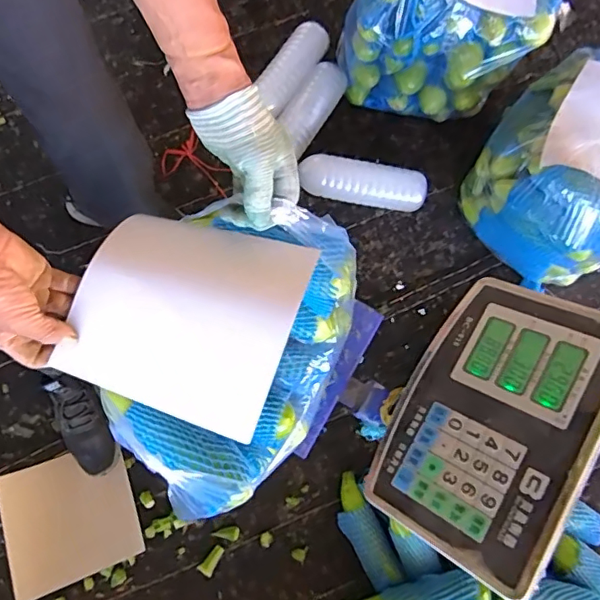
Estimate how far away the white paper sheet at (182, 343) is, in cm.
52.2
